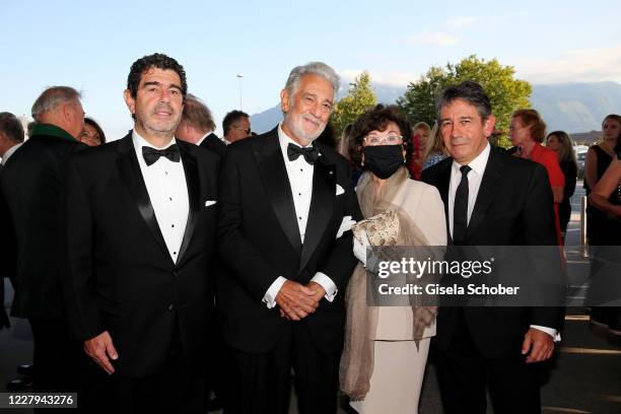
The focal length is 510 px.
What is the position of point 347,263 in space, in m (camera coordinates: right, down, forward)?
(0.21, 0.32, 2.93)

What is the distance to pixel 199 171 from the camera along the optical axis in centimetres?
296

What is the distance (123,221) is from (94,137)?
4.09 meters

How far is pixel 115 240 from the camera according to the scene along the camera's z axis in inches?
107

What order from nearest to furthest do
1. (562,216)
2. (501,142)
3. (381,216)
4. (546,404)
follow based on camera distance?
(381,216)
(546,404)
(562,216)
(501,142)

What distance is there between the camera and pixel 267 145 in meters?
2.97

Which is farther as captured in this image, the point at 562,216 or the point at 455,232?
the point at 562,216

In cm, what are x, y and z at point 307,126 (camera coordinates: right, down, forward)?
(-1, -47, 297)

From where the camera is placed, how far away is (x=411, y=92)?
55656 millimetres

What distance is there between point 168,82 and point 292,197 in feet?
3.15

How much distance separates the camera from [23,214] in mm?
4055

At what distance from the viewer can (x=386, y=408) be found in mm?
2854

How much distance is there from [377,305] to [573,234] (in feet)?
41.0

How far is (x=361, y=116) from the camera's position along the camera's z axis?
3.13 m

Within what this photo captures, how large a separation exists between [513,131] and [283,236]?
4.70 metres

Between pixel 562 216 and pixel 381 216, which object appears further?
pixel 562 216

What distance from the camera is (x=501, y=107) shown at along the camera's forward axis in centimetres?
5572

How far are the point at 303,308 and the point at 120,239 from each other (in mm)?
1049

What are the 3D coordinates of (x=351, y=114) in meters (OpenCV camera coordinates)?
(4.91, -11.09, 60.94)

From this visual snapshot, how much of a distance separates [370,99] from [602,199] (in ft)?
194

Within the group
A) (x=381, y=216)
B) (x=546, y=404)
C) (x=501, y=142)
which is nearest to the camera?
(x=381, y=216)

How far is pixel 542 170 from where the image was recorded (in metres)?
2.88

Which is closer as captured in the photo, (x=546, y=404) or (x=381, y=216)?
(x=381, y=216)
